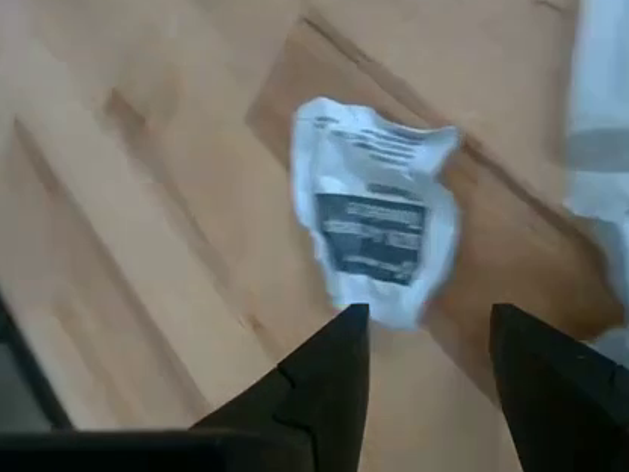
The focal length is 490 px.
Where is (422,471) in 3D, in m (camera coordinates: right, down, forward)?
(0.027, 0.059, 0.119)

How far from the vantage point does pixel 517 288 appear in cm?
9.8

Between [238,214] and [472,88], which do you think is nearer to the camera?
[472,88]

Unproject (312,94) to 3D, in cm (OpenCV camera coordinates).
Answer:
(0.0, -3.7, 13.0)

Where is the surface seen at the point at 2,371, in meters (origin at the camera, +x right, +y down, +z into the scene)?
(-0.163, 0.072, 0.287)

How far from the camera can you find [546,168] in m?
0.092

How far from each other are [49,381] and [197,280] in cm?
13.2

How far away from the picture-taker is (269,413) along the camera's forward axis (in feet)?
0.203

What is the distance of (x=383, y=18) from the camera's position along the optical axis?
0.371ft

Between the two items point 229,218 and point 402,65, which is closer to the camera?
point 402,65

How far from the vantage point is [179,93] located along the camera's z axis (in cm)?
16.6

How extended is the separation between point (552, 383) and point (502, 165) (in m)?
0.047

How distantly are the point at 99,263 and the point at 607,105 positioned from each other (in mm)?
192

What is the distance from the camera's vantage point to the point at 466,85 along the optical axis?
0.332 feet

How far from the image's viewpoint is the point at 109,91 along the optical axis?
0.631 feet

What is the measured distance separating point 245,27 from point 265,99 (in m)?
0.021

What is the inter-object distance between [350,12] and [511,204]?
0.202 ft

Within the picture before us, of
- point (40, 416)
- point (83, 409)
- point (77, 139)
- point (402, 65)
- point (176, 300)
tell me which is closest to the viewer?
point (402, 65)

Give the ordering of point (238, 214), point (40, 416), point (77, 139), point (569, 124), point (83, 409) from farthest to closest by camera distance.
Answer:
point (40, 416), point (83, 409), point (77, 139), point (238, 214), point (569, 124)

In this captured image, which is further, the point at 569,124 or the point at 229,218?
the point at 229,218

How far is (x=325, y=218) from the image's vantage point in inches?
5.01

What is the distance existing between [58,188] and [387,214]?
166mm

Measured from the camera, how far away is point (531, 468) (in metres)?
0.079
